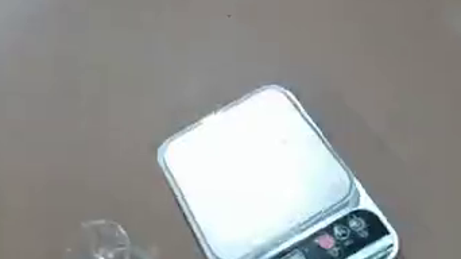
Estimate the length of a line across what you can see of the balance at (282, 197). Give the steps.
Actual span ≈ 14.3 cm
Opposite edges: (199, 246), (343, 162)
Span in the image = √((343 - 199)² + (246 - 162)²) = 167 px
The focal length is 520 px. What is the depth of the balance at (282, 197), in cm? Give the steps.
Depth = focal length · actual span / span in the image = 520 · 14.3 / 167 = 44.5 cm
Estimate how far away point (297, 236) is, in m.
0.441
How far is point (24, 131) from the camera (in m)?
0.616
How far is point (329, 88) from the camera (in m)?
0.548
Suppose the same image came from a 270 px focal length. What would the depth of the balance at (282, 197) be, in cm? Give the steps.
Depth = focal length · actual span / span in the image = 270 · 14.3 / 167 = 23.1 cm
